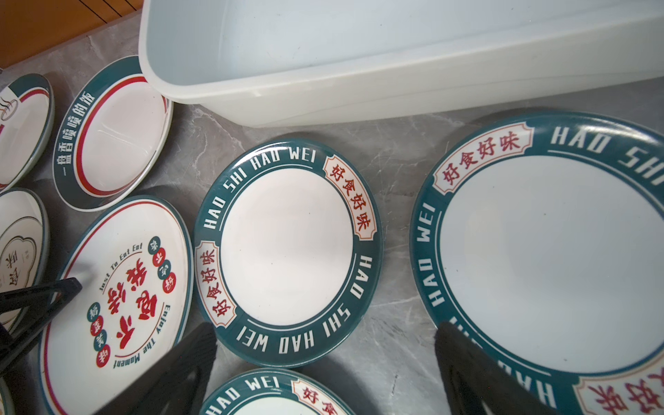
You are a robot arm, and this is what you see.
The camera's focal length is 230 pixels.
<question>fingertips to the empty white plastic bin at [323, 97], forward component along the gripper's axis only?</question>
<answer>approximately 0.116 m</answer>
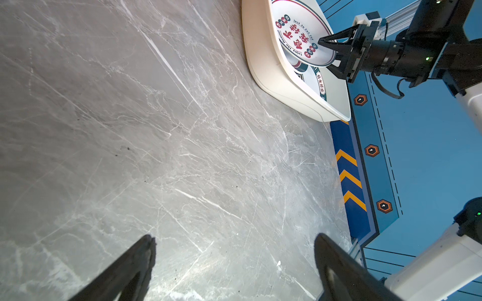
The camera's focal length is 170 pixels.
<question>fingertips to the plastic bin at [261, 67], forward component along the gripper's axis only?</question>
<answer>approximately 0.301 m</answer>
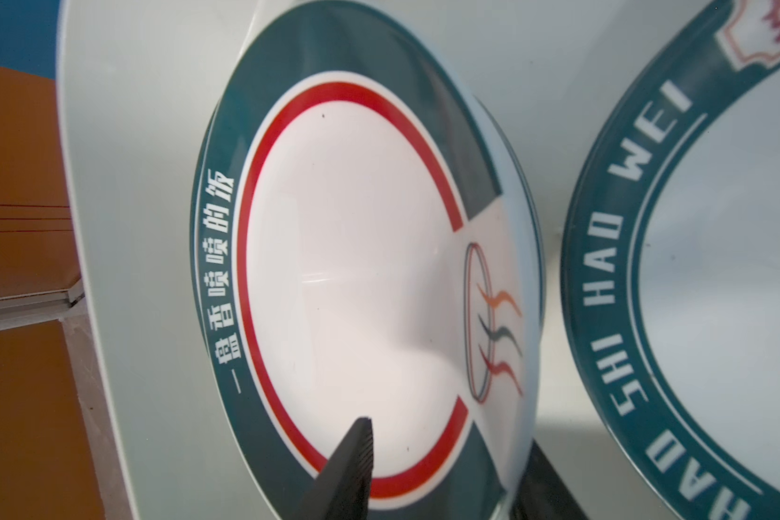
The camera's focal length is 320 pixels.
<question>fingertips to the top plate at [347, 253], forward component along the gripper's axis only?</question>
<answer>approximately 0.075 m</answer>
